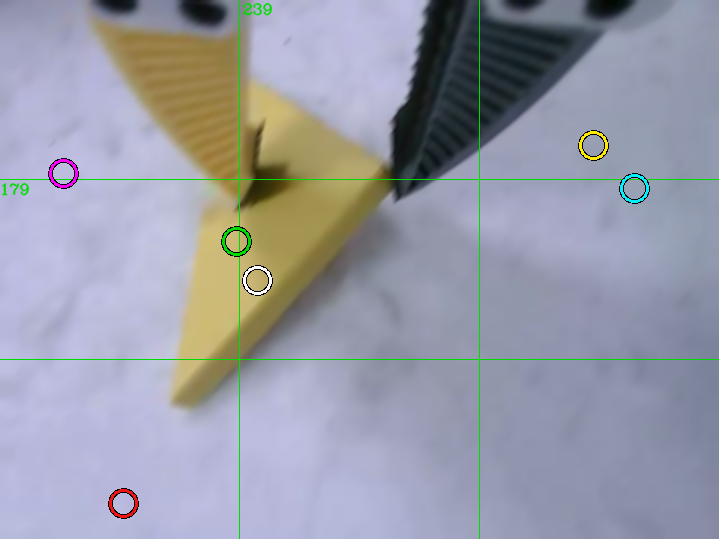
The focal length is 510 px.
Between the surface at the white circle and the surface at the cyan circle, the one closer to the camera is the surface at the white circle.
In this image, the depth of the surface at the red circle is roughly 9.4 cm.
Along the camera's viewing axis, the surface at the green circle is 11.3 cm out.
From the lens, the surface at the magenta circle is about 12.7 cm away.
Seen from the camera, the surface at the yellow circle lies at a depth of 13.5 cm.
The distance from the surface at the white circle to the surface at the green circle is 1.3 cm.
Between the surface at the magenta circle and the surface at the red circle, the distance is 8.1 cm.
